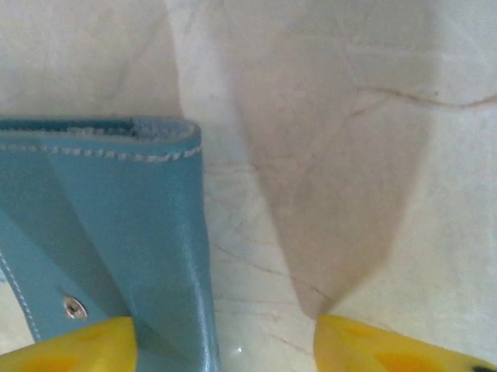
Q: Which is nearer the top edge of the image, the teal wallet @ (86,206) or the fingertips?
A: the teal wallet @ (86,206)
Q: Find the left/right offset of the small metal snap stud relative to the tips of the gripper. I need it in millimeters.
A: 44 to the left
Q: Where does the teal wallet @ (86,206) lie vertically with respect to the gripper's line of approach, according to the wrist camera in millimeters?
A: 38 up
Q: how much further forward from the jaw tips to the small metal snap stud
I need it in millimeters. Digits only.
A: 9
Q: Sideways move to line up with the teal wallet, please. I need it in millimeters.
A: 33 to the left
